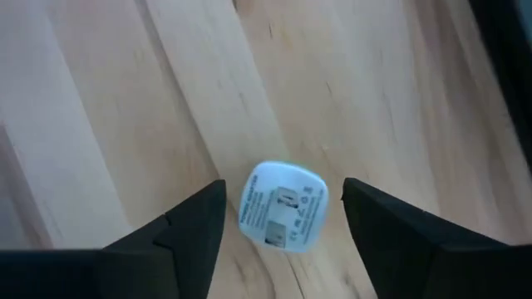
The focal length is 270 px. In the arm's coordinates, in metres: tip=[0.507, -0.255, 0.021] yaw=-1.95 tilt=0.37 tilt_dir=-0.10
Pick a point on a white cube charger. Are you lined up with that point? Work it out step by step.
White cube charger: pixel (283, 207)
Spot straight below the gripper: (290, 193)
Gap right in the image: about -0.003 m
Gap up in the image: about -0.006 m
Image right, in the arm's axes = (cos(yaw), sin(yaw)) = (cos(-1.95), sin(-1.95)) = (-0.370, -0.929)
Image up, in the arm's axes = (-sin(yaw), cos(yaw)) = (0.929, -0.370)
Move = gap right * image right + gap up * image up = -0.003 * (-0.370, -0.929) + (-0.006) * (0.929, -0.370) = (-0.004, 0.005) m
Goal = tip + move = (0.507, -0.255) + (-0.004, 0.005) = (0.503, -0.250) m
Distance to move = sqrt((-0.004)^2 + 0.005^2) = 0.006 m
Lined up (within 0.02 m)? 0.006 < 0.02, so yes
